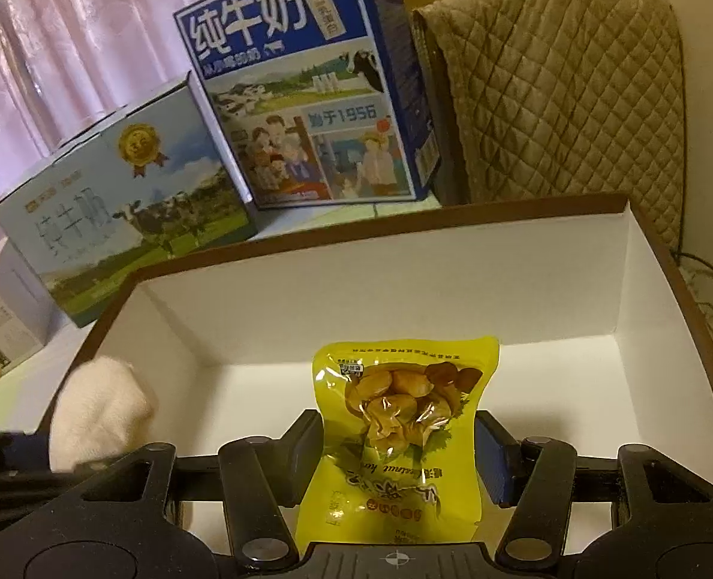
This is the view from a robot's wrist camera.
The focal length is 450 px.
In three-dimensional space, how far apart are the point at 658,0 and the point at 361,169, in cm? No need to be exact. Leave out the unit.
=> 53
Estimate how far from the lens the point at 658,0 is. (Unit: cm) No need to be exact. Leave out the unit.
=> 45
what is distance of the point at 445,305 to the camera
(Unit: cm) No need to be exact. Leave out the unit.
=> 29
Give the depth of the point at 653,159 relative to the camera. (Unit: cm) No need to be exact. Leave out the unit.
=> 58
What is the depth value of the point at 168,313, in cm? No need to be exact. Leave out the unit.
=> 34
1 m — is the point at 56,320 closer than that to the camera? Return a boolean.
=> true
